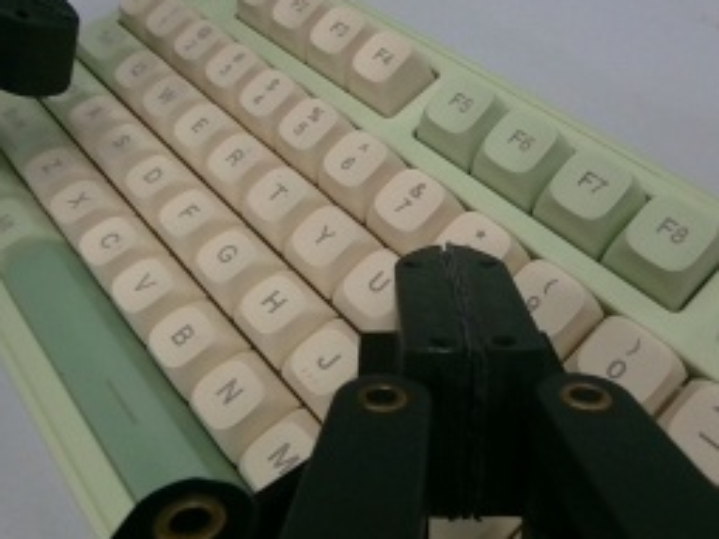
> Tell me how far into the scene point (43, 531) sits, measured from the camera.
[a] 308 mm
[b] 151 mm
[b] 151 mm
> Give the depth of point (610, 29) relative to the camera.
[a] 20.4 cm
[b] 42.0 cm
[a] 20.4 cm
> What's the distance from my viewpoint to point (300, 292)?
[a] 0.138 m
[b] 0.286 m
[a] 0.138 m
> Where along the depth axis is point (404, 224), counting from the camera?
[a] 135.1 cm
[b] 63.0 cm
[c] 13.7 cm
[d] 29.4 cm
[c] 13.7 cm
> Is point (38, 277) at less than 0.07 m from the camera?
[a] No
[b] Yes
[a] No
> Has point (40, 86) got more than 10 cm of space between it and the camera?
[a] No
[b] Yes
[b] Yes
